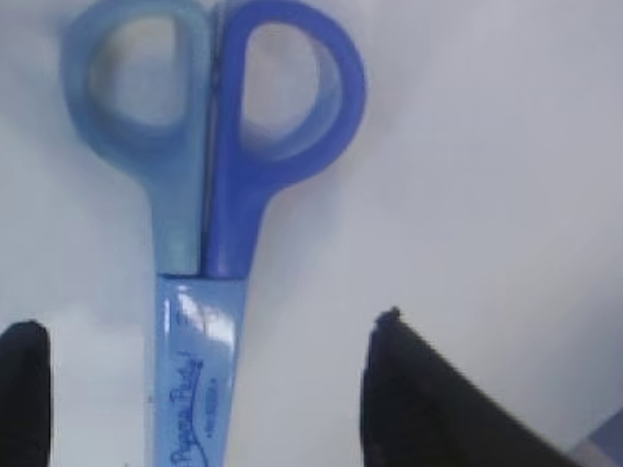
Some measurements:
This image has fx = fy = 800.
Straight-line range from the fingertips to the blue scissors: 3.9 cm.
